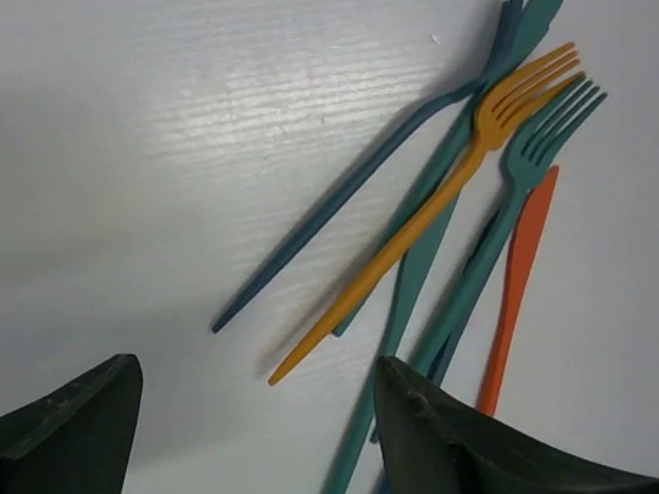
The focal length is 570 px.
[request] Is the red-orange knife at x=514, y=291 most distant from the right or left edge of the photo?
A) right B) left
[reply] B) left
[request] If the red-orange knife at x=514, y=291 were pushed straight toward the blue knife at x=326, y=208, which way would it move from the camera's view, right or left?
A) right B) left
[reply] B) left
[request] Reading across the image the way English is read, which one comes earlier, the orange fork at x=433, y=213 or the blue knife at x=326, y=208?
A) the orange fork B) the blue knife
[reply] B) the blue knife
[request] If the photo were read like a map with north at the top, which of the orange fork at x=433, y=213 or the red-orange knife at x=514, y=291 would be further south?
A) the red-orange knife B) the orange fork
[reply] A) the red-orange knife
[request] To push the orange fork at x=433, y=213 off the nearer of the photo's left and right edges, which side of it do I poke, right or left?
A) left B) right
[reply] A) left
